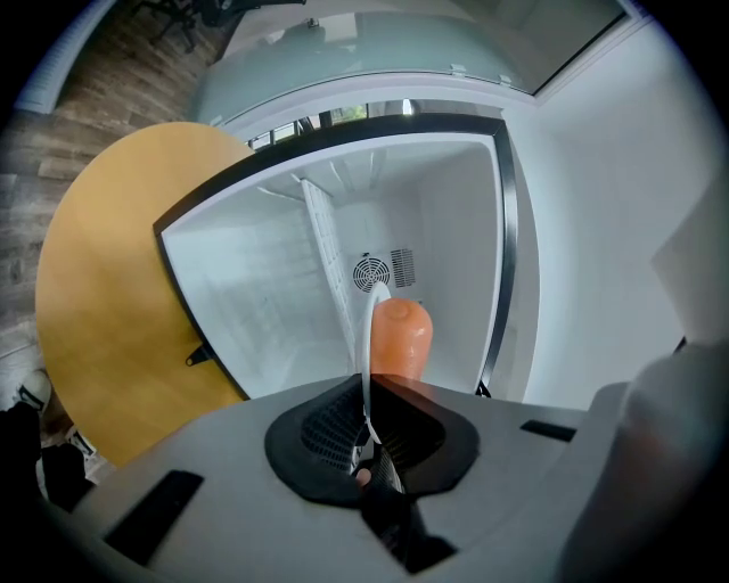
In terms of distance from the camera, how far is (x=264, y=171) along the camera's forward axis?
13.0 centimetres

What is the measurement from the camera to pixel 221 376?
0.250 meters

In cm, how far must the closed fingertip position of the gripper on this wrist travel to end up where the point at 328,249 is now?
16.4

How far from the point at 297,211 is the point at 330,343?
1.115 ft

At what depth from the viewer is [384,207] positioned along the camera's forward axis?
33.5 centimetres

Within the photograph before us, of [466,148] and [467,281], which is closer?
[466,148]

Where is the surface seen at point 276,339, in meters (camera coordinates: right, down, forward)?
(-0.216, 0.118, 0.377)

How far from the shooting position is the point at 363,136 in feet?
0.400

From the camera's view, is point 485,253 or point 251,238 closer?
point 485,253

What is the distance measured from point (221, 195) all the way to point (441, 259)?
347 millimetres

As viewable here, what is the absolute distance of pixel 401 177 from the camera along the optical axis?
0.786 ft

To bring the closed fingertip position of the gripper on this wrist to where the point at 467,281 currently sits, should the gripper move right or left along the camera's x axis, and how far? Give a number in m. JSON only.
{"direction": "right", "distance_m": 0.140}

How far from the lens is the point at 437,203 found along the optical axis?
258 mm

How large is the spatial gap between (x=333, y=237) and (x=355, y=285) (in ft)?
0.478

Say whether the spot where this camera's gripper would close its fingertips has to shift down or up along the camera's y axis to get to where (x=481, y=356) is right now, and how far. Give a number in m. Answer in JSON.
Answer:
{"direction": "down", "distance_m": 0.046}

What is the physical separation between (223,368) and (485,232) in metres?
0.442

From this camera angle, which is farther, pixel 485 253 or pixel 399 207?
pixel 399 207

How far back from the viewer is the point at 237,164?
12.4 cm

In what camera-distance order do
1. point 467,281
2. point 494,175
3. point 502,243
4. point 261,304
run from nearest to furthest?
1. point 494,175
2. point 502,243
3. point 467,281
4. point 261,304

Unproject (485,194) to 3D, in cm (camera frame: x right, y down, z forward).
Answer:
(12.5, -10.1, 14.5)

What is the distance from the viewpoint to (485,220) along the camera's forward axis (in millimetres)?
159

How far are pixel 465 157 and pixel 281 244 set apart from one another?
0.369m

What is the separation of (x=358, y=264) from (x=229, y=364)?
31.8 centimetres

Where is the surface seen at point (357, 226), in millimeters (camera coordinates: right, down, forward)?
(-20, -137, 349)

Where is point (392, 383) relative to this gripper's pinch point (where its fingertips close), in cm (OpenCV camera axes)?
(0.7, 0.0, -1.8)

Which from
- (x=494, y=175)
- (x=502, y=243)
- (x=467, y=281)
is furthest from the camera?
(x=467, y=281)

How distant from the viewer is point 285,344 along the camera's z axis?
0.406 meters
